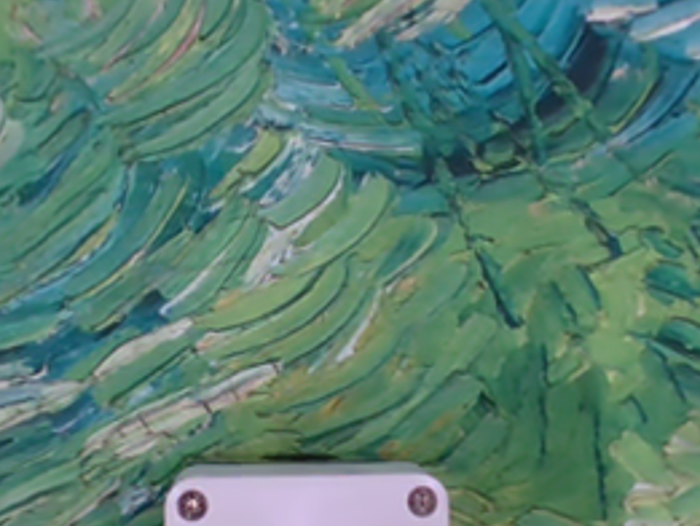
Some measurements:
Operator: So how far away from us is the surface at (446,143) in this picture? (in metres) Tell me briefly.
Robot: The depth is 0.38 m.
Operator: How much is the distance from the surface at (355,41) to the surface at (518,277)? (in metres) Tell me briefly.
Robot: It's about 0.09 m.
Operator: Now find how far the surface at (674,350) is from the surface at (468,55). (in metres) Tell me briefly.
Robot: My estimate is 0.11 m.
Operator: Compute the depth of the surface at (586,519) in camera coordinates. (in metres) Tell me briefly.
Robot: Close to 0.38 m.
